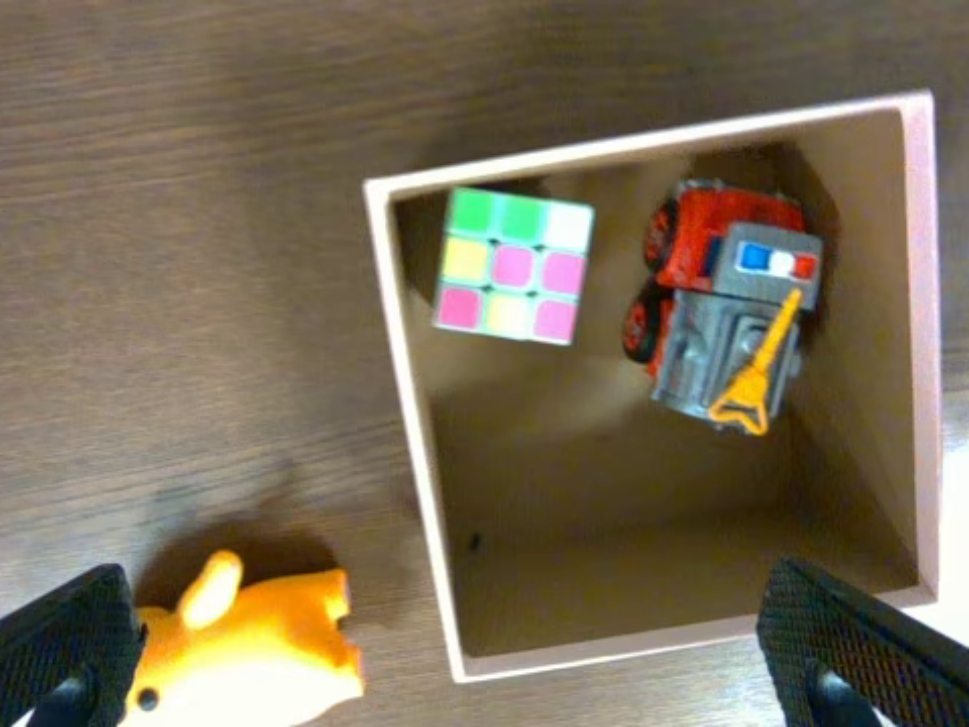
From the camera's view, which way, left or right, would the gripper need to slide to meet the yellow toy seen at (x=249, y=663)? left
Looking at a see-through print of this image from the printed side, is the yellow toy seen at (x=249, y=663) to the left or right of the colourful puzzle cube seen at (x=515, y=251)? left
Scanning upward from the bottom edge of the image, which of the colourful puzzle cube seen at (x=515, y=251) or the yellow toy seen at (x=249, y=663) do you hit last? the colourful puzzle cube
